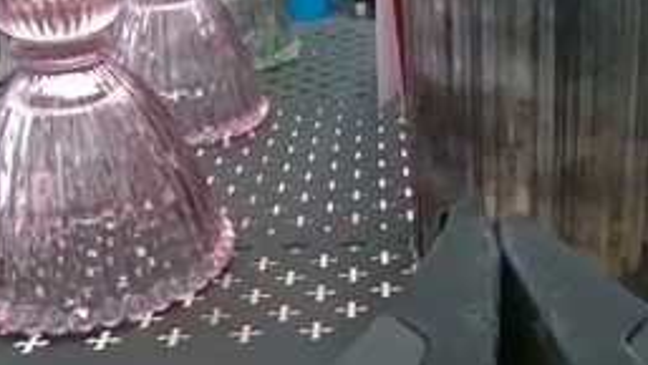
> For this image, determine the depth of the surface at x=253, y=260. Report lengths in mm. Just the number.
220
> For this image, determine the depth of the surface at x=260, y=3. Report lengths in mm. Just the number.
383
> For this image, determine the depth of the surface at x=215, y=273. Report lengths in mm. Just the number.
214
